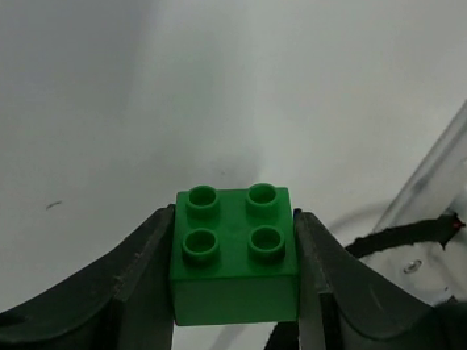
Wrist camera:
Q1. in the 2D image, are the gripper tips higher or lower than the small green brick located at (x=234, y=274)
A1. higher

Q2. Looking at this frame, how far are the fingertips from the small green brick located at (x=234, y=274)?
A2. around 0.028 metres

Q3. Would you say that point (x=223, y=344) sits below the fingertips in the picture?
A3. yes

